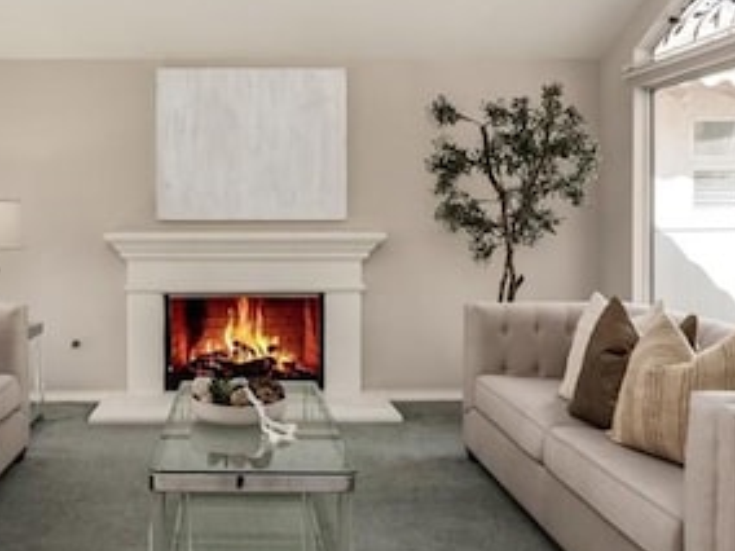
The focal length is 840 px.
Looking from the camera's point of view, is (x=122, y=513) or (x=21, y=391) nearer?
(x=122, y=513)

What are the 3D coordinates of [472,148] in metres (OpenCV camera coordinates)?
(0.69, -0.87, 5.77)

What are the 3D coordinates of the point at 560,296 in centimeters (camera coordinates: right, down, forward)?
(129, 13, 600)

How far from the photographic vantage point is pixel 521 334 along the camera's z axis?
4.29 metres

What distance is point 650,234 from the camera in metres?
5.63

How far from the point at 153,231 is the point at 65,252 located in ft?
2.04

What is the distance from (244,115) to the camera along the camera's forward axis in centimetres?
543

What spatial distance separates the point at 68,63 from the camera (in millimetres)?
5322

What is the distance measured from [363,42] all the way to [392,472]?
2819 millimetres

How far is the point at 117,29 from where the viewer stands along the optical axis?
511 centimetres

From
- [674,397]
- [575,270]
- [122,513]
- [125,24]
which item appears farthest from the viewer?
[575,270]

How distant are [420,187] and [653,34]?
66.4 inches

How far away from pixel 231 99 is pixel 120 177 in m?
0.91

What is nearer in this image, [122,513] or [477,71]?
[122,513]

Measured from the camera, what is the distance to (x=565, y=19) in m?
5.49

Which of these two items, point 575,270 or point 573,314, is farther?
point 575,270

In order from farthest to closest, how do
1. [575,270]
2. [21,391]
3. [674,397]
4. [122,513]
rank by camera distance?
1. [575,270]
2. [21,391]
3. [122,513]
4. [674,397]

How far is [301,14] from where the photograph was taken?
518 centimetres

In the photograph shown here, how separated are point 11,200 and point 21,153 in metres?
0.45

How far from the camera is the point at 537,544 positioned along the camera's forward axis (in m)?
3.32

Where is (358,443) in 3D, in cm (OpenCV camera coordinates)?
(-7, 90, 461)

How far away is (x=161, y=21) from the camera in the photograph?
5103 mm

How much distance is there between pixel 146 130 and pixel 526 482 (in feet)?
11.0
